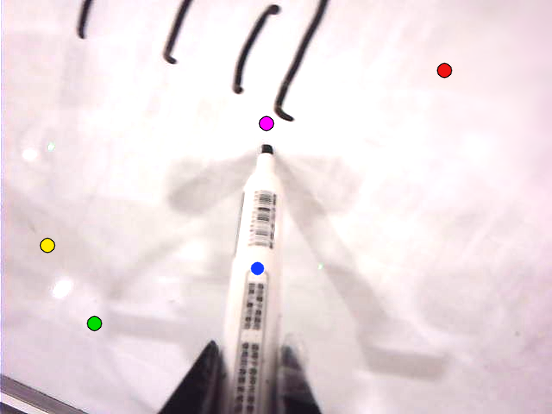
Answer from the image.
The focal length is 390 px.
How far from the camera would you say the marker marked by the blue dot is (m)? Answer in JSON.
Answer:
{"estimate_m": 0.112}
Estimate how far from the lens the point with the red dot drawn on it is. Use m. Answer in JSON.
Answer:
{"estimate_m": 0.134}
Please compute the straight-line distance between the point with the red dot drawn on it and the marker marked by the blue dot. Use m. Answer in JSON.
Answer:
{"estimate_m": 0.092}
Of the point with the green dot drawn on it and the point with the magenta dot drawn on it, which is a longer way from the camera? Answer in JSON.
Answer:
{"estimate": "point with the green dot drawn on it"}
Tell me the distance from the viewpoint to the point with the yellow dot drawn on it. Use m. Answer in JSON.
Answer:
{"estimate_m": 0.210}
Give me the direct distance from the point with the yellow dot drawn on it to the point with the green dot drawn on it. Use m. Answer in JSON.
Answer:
{"estimate_m": 0.056}
